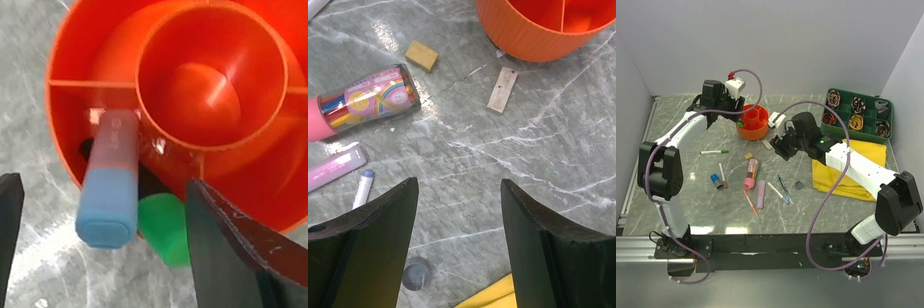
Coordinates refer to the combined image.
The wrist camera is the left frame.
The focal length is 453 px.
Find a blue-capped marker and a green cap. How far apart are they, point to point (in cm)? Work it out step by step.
Blue-capped marker: pixel (112, 178), depth ≈ 18.4 cm
Green cap: pixel (163, 228), depth ≈ 19.0 cm
Gap in the image plane ≈ 3.0 cm
Depth gap = 19.0 - 18.4 = 0.6 cm
Distance = √(gap in the image plane² + depth gap²) = √(3.0² + 0.6²) = 3.1 cm
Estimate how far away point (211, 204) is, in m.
0.11
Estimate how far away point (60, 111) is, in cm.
22.3
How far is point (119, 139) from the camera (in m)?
0.21
